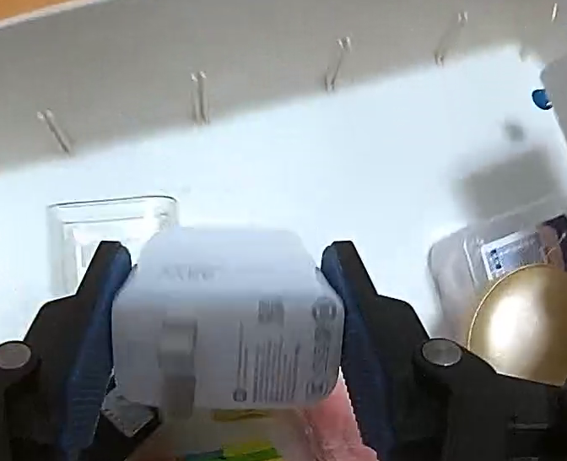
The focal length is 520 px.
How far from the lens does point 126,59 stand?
16.1cm

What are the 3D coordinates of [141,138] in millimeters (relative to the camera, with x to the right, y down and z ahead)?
(-58, -37, 203)

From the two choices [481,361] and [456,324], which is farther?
[456,324]

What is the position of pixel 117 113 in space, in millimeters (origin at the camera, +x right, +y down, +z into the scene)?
(-63, -43, 187)

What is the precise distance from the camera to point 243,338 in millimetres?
98

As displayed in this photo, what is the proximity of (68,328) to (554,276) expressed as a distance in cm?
15.6

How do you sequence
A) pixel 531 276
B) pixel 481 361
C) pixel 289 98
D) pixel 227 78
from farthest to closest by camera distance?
pixel 289 98
pixel 227 78
pixel 531 276
pixel 481 361

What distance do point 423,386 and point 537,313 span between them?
105mm

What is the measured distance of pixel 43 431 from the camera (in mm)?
66

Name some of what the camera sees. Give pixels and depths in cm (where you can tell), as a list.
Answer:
- white charger block (230, 331): 9.7 cm
- clear case (108, 234)

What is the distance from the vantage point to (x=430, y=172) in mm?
218

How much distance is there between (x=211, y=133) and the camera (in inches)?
8.24

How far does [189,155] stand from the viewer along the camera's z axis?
20.6 centimetres

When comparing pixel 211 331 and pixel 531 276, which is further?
pixel 531 276

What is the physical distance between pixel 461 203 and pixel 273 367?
14.6 cm

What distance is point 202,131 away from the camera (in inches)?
8.22

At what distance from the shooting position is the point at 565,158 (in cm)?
22.9

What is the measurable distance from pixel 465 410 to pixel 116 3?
13.8 cm
